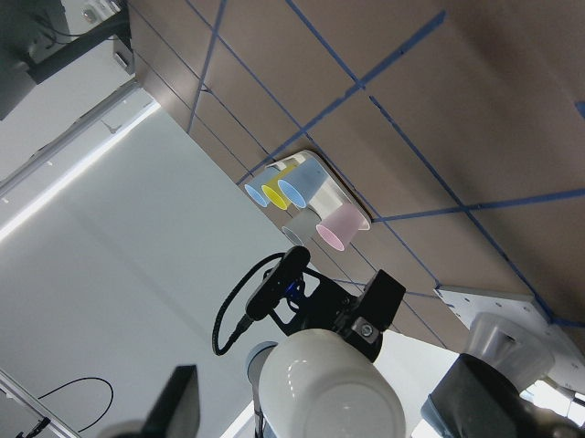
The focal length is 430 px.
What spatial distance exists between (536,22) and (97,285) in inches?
98.22

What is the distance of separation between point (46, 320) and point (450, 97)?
249.3 centimetres

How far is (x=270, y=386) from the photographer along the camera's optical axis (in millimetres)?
285

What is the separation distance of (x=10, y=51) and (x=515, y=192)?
1136 mm

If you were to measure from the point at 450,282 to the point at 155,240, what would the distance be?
2006 mm

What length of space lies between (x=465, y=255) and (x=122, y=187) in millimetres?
2197

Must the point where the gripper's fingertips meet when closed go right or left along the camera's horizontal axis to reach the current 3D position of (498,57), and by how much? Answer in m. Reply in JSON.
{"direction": "right", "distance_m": 0.183}

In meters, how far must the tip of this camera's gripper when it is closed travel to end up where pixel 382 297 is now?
0.18

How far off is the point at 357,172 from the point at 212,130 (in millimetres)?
577

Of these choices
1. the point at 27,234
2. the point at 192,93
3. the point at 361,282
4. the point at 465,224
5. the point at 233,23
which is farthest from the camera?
the point at 27,234

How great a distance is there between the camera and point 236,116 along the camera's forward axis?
1000 mm

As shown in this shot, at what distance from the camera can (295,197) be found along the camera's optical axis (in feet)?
2.88

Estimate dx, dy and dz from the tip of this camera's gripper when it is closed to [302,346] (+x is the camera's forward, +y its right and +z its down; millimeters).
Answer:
(131, -7, 30)

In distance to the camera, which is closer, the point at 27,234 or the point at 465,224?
the point at 465,224

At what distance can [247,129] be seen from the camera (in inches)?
39.66

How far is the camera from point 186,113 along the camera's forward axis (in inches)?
49.93

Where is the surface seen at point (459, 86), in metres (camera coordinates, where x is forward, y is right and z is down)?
(0.463, 0.180, -0.145)

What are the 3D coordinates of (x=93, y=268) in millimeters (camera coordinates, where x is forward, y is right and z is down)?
(2405, -1136, 282)

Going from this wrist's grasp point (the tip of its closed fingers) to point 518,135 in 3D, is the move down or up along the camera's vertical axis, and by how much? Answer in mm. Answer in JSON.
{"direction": "up", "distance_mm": 148}

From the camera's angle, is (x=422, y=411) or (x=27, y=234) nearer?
(x=422, y=411)

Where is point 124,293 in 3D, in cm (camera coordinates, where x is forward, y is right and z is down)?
(243.6, -97.2, 42.7)

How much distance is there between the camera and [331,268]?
55.77 inches

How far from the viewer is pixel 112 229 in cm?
244.8

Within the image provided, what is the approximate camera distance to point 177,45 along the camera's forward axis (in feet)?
3.06

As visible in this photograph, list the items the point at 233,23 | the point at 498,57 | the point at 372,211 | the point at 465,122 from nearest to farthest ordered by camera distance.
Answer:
the point at 498,57, the point at 465,122, the point at 233,23, the point at 372,211

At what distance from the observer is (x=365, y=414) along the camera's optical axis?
0.24 meters
